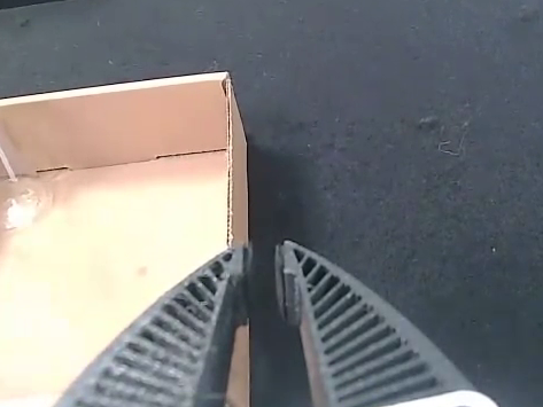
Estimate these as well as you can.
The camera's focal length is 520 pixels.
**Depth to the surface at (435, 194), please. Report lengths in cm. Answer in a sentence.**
Its depth is about 25.1 cm.

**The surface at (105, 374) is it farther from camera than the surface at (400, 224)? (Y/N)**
N

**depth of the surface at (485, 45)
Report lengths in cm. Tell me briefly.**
30.3 cm, roughly.

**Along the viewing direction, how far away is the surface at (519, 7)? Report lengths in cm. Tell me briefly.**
Roughly 31.7 cm.

